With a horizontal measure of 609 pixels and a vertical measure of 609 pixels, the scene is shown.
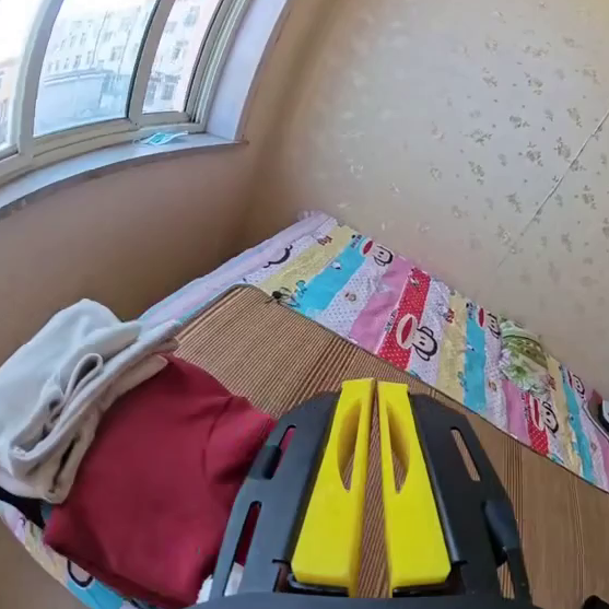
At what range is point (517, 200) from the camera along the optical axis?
4.150ft

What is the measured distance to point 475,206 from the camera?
138.2 cm

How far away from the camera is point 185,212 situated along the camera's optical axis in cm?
145.5

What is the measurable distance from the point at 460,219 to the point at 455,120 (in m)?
0.51

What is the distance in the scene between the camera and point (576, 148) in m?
1.02

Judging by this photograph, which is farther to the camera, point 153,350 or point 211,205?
point 211,205

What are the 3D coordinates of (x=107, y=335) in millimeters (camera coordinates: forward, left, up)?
(428, 299, -27)

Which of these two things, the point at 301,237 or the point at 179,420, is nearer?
the point at 179,420

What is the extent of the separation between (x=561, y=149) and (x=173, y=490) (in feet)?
6.00

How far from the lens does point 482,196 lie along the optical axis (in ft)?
4.41

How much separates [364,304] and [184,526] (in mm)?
1036

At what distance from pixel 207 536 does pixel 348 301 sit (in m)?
1.00

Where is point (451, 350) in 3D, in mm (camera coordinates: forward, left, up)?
(1158, -599, -172)

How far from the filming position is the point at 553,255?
125.3cm

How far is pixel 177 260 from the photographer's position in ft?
5.17

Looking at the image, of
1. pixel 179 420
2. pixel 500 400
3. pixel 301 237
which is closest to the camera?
pixel 179 420

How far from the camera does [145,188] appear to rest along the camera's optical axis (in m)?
1.16

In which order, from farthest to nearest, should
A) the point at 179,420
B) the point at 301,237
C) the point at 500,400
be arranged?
1. the point at 301,237
2. the point at 500,400
3. the point at 179,420

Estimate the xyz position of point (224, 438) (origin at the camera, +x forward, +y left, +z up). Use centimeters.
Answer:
(40.1, 11.9, -17.9)

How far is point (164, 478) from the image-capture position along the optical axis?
0.33 meters

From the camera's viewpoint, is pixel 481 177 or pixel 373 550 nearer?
pixel 373 550

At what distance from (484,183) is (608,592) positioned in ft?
6.10

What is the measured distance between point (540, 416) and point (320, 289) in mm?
1105
